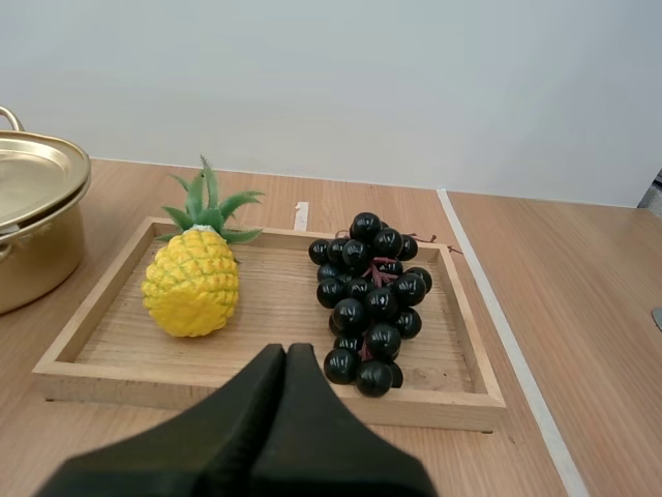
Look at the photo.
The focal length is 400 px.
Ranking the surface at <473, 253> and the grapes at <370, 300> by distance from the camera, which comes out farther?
the surface at <473, 253>
